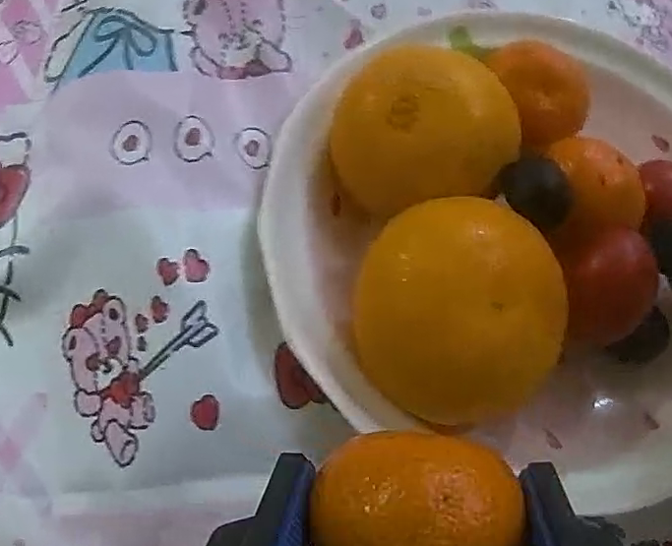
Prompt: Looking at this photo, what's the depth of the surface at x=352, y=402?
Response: 167 millimetres

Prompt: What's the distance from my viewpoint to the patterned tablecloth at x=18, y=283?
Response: 181 millimetres

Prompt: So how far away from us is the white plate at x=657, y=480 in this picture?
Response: 155 millimetres

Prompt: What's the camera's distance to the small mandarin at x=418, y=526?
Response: 94 millimetres

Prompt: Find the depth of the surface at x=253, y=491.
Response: 174 millimetres

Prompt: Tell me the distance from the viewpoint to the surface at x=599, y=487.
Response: 155 millimetres

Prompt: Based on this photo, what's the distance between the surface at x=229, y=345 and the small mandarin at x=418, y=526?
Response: 101 millimetres

